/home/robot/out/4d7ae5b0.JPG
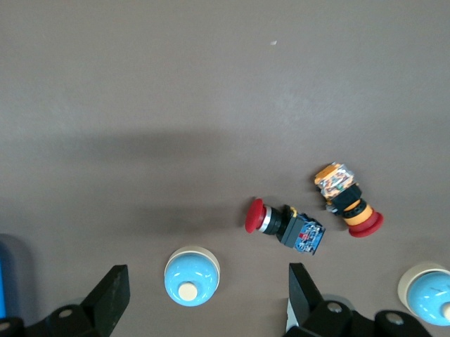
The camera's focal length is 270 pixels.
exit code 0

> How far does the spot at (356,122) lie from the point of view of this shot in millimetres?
291
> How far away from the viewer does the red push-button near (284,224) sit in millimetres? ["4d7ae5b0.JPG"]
284
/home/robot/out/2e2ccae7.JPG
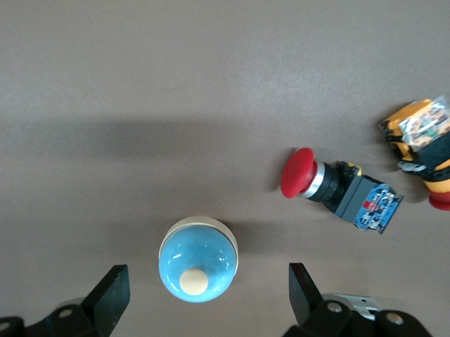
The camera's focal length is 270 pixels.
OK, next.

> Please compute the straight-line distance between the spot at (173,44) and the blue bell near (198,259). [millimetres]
154
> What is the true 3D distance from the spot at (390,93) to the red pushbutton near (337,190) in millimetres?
85
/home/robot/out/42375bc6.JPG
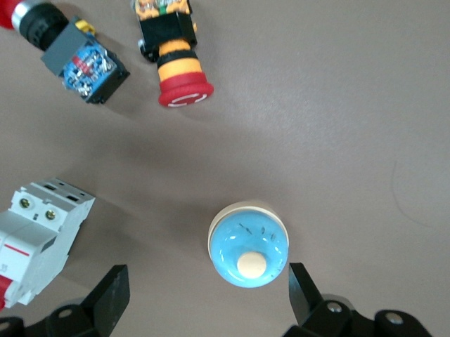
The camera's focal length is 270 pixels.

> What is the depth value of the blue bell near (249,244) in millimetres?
186
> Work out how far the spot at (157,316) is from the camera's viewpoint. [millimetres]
235
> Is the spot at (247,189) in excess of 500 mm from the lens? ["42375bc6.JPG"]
Nope
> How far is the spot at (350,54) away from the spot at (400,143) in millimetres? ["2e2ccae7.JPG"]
73
